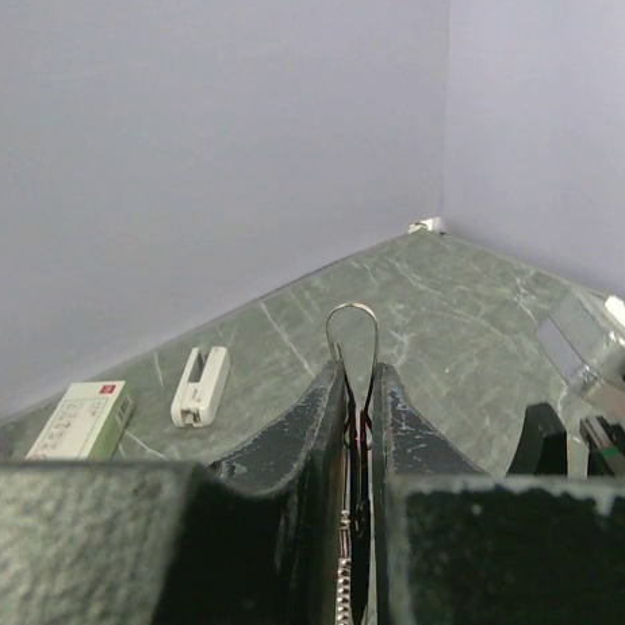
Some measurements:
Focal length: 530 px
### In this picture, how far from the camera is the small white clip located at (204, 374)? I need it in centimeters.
54.6 cm

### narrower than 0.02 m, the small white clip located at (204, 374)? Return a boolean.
false

